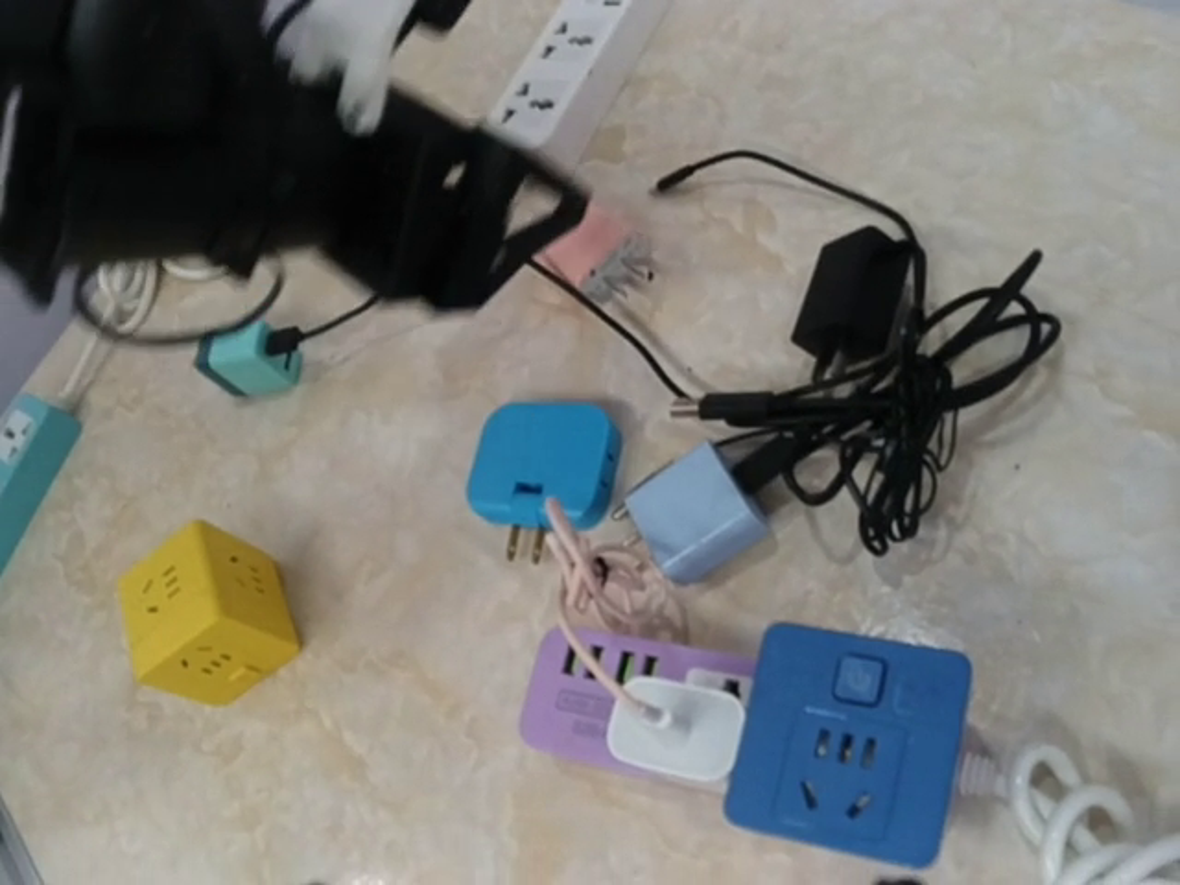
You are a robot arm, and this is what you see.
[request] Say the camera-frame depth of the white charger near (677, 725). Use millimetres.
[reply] That's 279 mm.
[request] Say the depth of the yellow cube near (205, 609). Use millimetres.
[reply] That's 394 mm.
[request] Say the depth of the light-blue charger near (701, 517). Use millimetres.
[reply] That's 355 mm.
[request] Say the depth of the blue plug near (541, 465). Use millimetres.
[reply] That's 410 mm.
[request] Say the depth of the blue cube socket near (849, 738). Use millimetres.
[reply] That's 244 mm.
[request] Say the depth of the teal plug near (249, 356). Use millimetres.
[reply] That's 494 mm.
